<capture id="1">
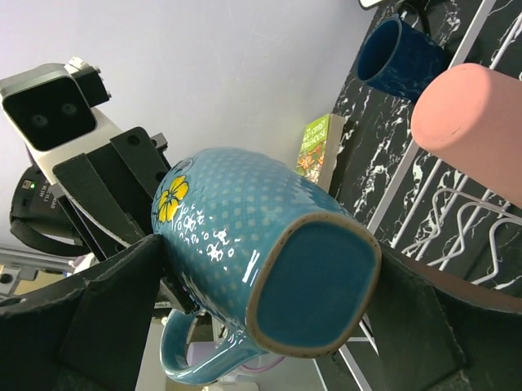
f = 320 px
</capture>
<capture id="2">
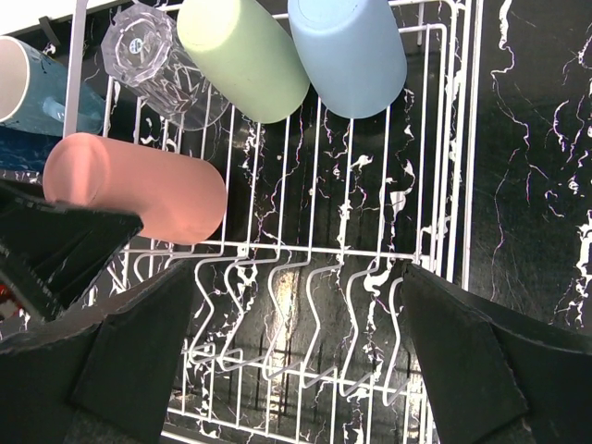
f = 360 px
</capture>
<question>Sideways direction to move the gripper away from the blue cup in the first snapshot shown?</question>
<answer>Left</answer>
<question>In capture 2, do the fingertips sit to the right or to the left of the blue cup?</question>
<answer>Right</answer>
